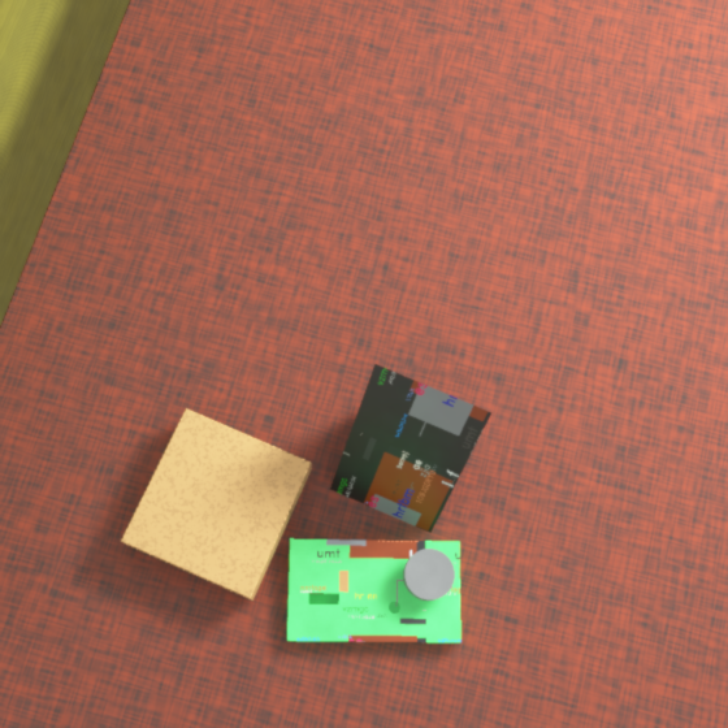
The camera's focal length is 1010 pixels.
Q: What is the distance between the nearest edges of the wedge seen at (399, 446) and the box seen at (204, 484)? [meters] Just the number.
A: 0.023
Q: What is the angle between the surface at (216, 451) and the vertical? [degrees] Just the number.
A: 90
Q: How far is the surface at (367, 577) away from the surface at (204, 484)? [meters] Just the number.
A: 0.168
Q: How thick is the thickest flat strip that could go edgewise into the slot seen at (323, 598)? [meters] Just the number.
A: 0.010
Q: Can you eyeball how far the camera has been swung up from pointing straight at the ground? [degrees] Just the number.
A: 16
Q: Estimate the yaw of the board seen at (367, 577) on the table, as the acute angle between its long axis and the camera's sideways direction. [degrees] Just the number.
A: 1
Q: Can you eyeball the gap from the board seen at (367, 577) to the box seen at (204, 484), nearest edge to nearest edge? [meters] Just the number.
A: 0.009
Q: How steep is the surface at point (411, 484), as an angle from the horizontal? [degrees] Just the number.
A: 60
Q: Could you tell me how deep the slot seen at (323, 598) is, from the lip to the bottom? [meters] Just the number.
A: 0.011
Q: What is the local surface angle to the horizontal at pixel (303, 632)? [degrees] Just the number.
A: 0
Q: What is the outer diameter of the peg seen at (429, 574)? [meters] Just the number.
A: 0.045
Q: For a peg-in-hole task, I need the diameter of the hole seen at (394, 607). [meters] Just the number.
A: 0.011
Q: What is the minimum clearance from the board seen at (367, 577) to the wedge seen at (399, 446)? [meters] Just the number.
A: 0.009
